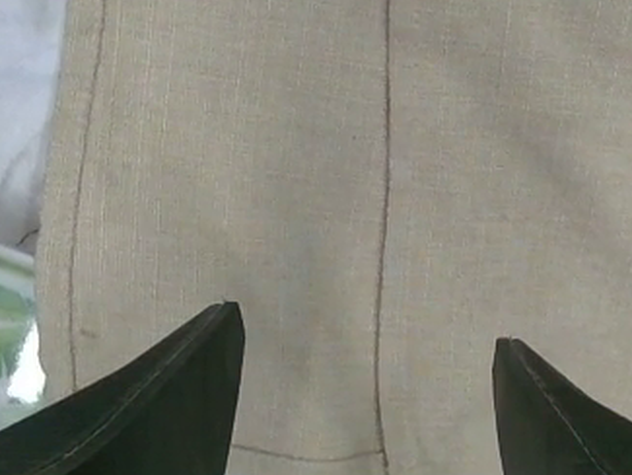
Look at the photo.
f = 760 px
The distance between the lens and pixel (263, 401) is 24.3 cm.
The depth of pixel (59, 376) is 23.8 cm.
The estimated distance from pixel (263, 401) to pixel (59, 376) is 6.2 cm.
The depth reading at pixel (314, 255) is 23.9 cm.
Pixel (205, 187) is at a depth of 23.1 cm.
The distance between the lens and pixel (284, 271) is 23.8 cm.
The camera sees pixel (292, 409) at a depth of 24.5 cm.
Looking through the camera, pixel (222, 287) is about 23.8 cm away.
